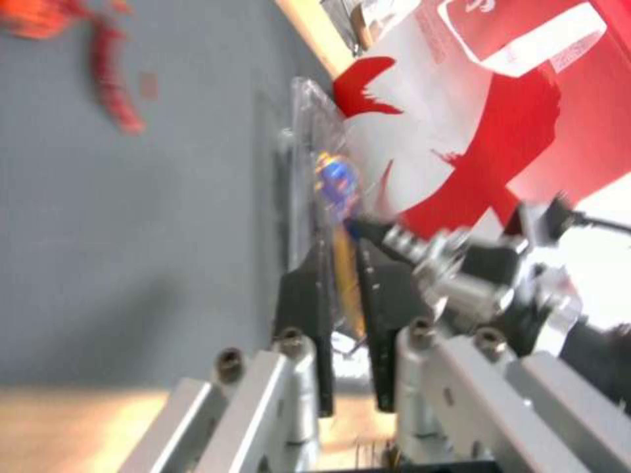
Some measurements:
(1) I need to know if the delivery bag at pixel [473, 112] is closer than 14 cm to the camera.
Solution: No
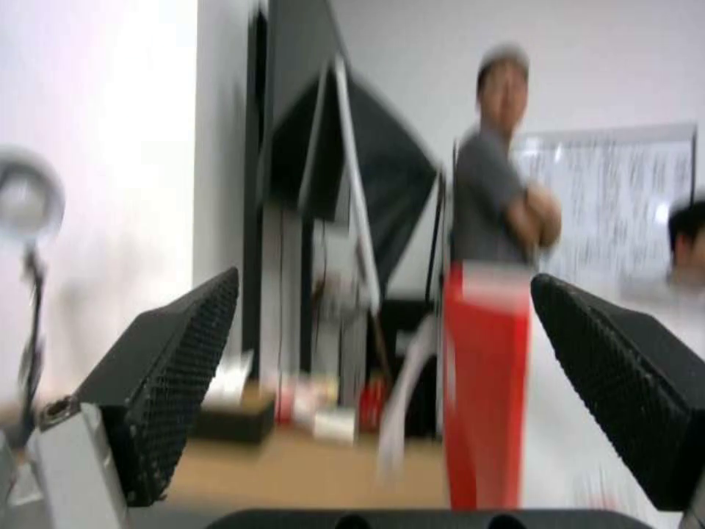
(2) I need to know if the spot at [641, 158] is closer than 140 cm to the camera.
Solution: No
